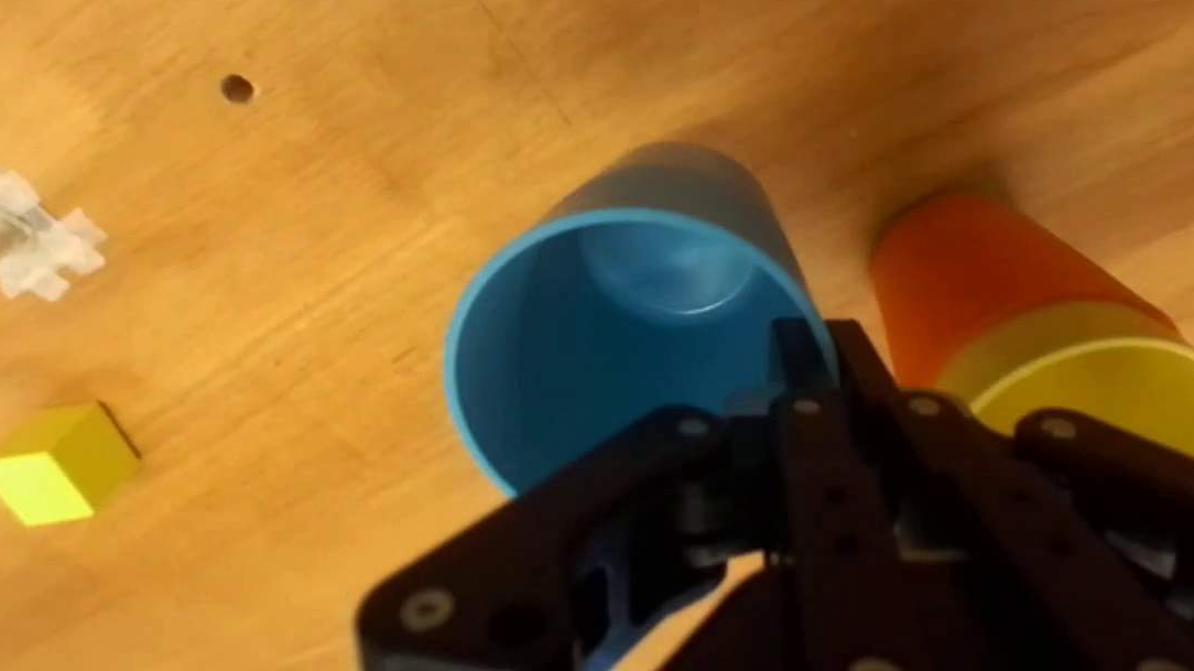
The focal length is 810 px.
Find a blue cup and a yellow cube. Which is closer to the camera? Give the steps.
Blue cup: pixel (617, 311), depth ≈ 23.1 cm
Yellow cube: pixel (64, 460), depth ≈ 29.9 cm
Comparison: 23.1 < 29.9
Closer: blue cup
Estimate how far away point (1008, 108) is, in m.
0.269
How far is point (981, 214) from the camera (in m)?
0.263
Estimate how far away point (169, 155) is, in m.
0.263
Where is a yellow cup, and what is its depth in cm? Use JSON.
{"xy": [1013, 366], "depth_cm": 19.6}
